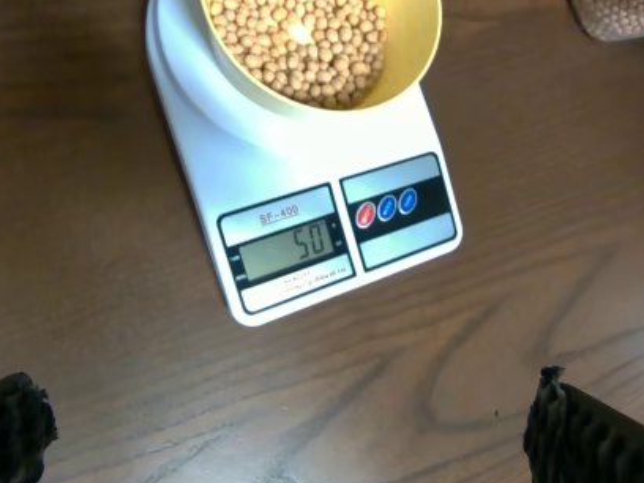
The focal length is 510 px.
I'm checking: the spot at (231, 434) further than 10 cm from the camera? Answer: yes
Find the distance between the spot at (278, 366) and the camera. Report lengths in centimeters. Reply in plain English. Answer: The image puts the spot at (278, 366) at a depth of 28.7 cm.
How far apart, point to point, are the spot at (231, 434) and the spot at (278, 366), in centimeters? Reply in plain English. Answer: A string stretched from the spot at (231, 434) to the spot at (278, 366) would measure 4.3 cm.
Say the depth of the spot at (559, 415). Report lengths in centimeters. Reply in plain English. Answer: In this image, the depth of the spot at (559, 415) is roughly 9.3 cm.
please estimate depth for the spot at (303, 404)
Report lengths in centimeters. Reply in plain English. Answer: The distance from the camera to the spot at (303, 404) is 29.0 cm.
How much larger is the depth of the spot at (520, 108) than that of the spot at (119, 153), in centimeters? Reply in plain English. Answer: The depth of the spot at (520, 108) exceeds that of the spot at (119, 153) by 9.9 cm.
